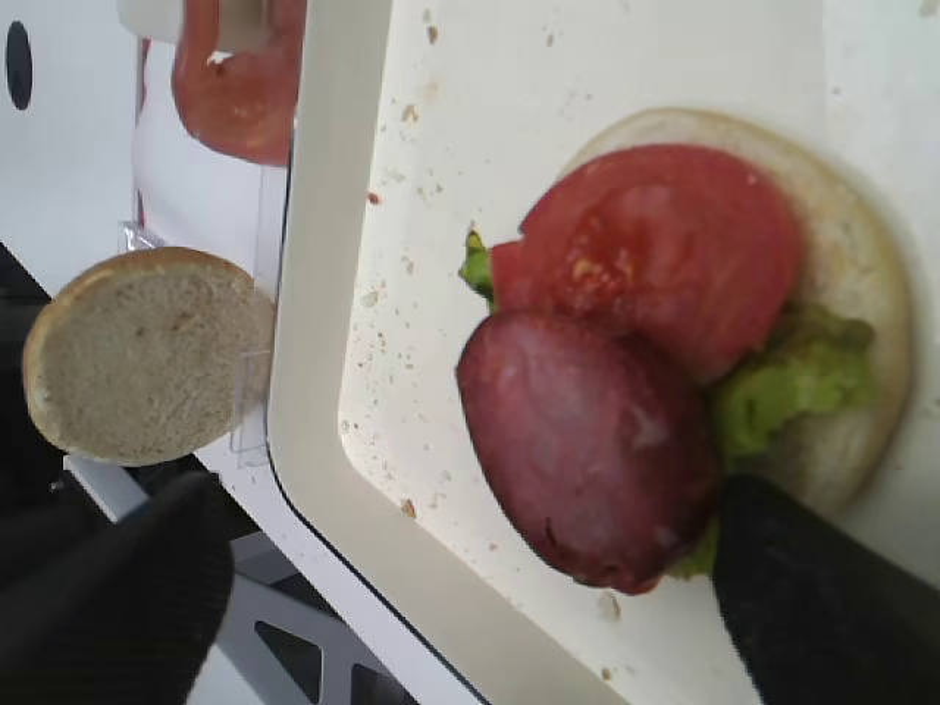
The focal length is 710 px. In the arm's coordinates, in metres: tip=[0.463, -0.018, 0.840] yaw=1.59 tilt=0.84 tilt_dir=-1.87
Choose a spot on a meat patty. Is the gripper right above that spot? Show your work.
Meat patty: pixel (588, 450)
Where the gripper would land: (564, 492)
Offset right in the image: about 0.006 m
Offset up in the image: about 0.010 m
Image right, in the arm's axes = (cos(yaw), sin(yaw)) = (cos(1.59), sin(1.59)) = (-0.019, 1.000)
Image up, in the arm's axes = (-sin(yaw), cos(yaw)) = (-1.000, -0.019)
Move = offset right * image right + offset up * image up = 0.006 * (-0.019, 1.000) + 0.010 * (-1.000, -0.019) = (-0.010, 0.006) m
New position = tip + move = (0.463, -0.018) + (-0.010, 0.006) = (0.453, -0.012) m
Length of the move = sqrt((-0.010)^2 + 0.006^2) = 0.012 m
Lined up (within 0.02 m)? 0.012 < 0.02, so yes
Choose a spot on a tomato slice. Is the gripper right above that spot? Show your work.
Tomato slice: pixel (661, 248)
Where the gripper would land: (564, 492)
Offset right in the image: about 0.011 m
Offset up in the image: about 0.046 m
Image right, in the arm's axes = (cos(yaw), sin(yaw)) = (cos(1.59), sin(1.59)) = (-0.019, 1.000)
Image up, in the arm's axes = (-sin(yaw), cos(yaw)) = (-1.000, -0.019)
Move = offset right * image right + offset up * image up = 0.011 * (-0.019, 1.000) + 0.046 * (-1.000, -0.019) = (-0.046, 0.010) m
New position = tip + move = (0.463, -0.018) + (-0.046, 0.010) = (0.417, -0.008) m
Length of the move = sqrt((-0.046)^2 + 0.010^2) = 0.047 m
Lined up (within 0.02 m)? 0.047 >= 0.02, so no
